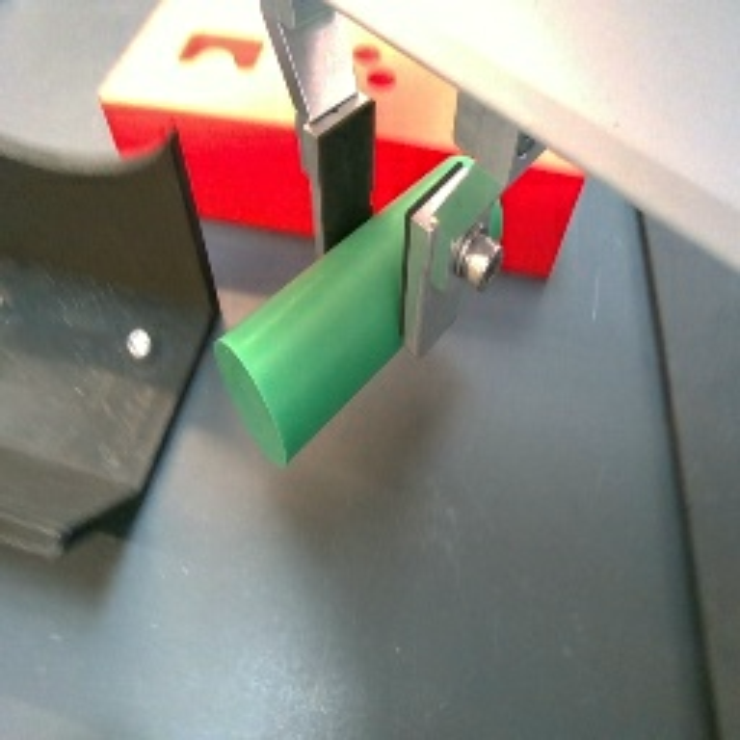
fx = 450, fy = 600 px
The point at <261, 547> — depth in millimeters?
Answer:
168
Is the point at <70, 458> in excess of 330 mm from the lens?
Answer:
Nope.
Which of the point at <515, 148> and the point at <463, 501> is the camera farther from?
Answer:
point at <463, 501>
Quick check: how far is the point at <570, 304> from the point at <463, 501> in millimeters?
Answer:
104
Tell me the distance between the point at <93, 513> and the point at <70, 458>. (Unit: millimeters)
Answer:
39
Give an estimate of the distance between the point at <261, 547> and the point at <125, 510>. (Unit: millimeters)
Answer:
54
